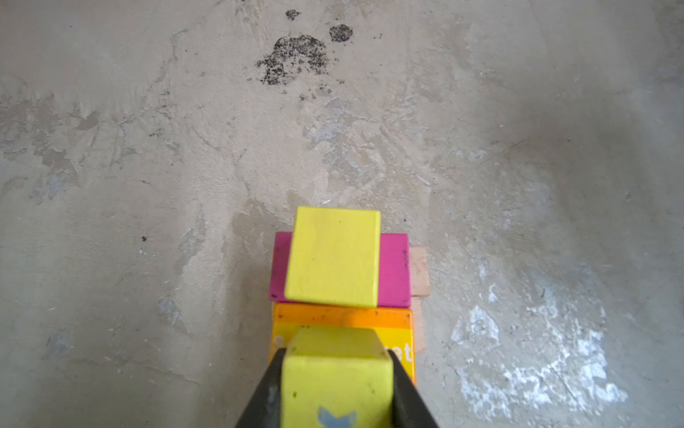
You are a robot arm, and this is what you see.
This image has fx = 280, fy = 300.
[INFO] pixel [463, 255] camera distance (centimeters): 16
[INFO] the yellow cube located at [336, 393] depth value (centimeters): 7
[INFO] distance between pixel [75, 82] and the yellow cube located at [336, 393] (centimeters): 31
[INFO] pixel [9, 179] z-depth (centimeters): 20
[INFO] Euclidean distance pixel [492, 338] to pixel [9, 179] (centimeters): 35
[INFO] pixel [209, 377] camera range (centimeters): 15
